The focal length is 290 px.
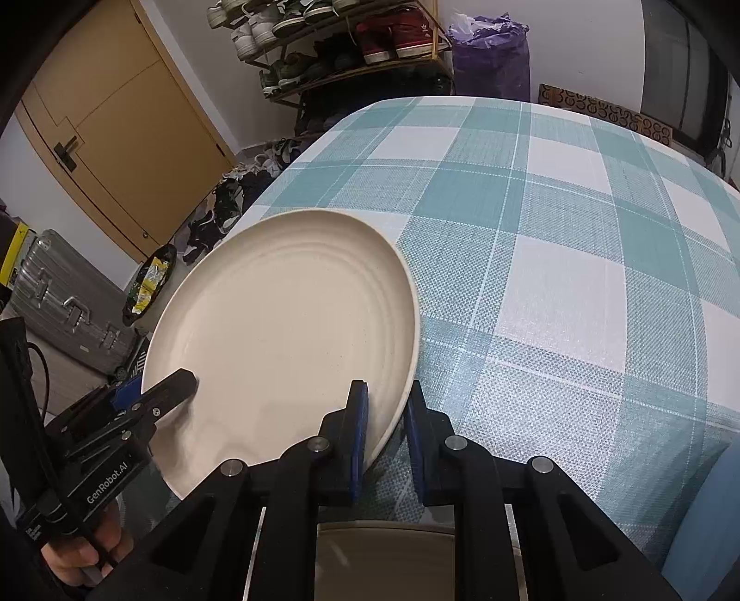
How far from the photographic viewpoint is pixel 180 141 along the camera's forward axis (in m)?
1.108

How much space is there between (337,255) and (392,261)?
45 millimetres

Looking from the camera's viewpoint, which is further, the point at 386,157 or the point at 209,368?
the point at 386,157

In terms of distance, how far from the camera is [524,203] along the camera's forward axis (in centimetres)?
16.9

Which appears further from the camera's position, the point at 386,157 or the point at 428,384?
the point at 386,157

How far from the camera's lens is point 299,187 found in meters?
0.250

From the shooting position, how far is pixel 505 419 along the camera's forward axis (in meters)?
0.113

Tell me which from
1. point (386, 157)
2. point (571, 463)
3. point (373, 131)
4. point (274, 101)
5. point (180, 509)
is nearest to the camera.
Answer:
point (180, 509)

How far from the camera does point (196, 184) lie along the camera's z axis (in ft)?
4.420

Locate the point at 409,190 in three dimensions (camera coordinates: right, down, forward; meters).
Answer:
(0.020, -0.099, 0.203)

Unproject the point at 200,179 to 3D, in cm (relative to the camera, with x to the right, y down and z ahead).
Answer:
(-114.6, -87.8, 135.6)

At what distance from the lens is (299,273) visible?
0.179m

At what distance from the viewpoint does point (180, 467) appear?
12.1 cm

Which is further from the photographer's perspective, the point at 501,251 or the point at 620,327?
the point at 501,251

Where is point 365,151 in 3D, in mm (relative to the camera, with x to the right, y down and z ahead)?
(-18, -170, 253)

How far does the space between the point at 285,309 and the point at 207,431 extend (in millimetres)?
94

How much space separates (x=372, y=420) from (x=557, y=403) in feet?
0.282

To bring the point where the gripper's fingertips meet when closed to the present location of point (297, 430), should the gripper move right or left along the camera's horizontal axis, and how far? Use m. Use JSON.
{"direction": "left", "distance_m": 0.045}

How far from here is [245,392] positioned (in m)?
0.151

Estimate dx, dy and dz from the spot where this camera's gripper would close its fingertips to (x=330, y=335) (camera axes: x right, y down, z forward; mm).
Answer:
(-29, -28, 22)

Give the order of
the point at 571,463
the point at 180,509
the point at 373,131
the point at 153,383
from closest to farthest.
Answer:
the point at 180,509
the point at 571,463
the point at 153,383
the point at 373,131

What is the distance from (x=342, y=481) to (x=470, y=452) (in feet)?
0.118

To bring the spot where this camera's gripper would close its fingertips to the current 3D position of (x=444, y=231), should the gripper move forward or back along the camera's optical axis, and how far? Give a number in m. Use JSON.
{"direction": "forward", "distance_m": 0.044}

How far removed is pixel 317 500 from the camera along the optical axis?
0.062 metres

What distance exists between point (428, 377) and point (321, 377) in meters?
0.054

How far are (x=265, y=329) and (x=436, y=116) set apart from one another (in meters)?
0.295

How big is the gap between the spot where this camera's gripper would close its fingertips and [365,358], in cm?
2.2
